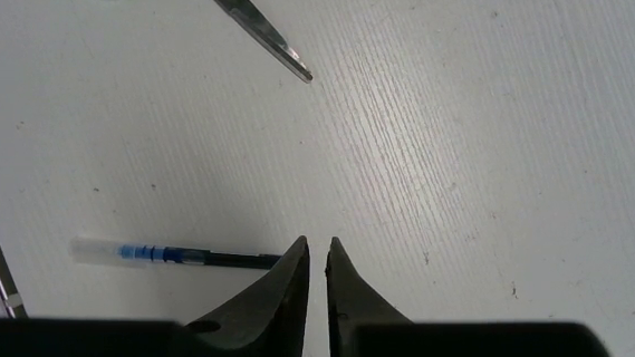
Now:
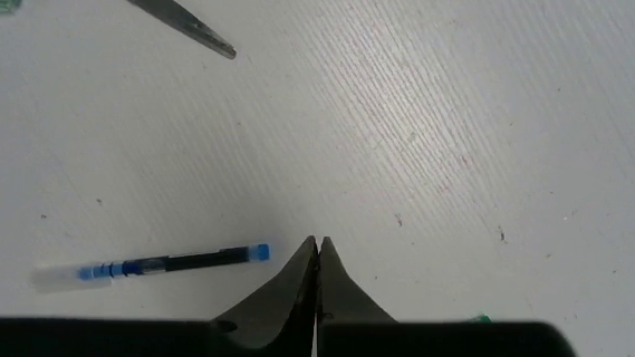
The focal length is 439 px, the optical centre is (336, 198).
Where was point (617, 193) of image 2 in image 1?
[619, 272]
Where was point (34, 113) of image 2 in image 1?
[111, 91]
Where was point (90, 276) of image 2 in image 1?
[131, 255]
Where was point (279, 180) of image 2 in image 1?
[326, 200]
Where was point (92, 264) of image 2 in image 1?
[134, 244]
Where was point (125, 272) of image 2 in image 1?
[165, 258]
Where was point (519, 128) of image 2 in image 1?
[546, 198]
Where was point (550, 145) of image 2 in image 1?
[570, 218]
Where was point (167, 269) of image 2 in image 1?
[206, 263]
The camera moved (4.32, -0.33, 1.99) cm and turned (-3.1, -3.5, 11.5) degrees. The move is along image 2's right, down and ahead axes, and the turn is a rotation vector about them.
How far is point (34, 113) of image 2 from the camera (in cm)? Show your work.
Same point in image 1: (111, 91)
Lens distortion: small
Corrected for the turn = (111, 91) rotated by (3.1, 3.5, -11.5) degrees = (123, 113)
Parallax in x = 123 − 34 = 89 px
Pixels from centre = 123 − 336 = -213 px
Depth = (focal length × move right − pixels from centre × move ahead) ÷ parallax = (439 × 4.32 − (-213) × 1.99) ÷ 89 = (1896.48 − (-423.87)) ÷ 89 = 2320.35 ÷ 89 = 26.1 cm
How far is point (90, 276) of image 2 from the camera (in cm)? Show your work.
Same point in image 1: (131, 255)
Lens distortion: small
Corrected for the turn = (131, 255) rotated by (3.1, 3.5, -11.5) degrees = (177, 266)
Parallax in x = 177 − 90 = 87 px
Pixels from centre = 177 − 336 = -159 px
Depth = (focal length × move right − pixels from centre × move ahead) ÷ parallax = (439 × 4.32 − (-159) × 1.99) ÷ 87 = (1896.48 − (-316.41)) ÷ 87 = 2212.89 ÷ 87 = 25.4 cm
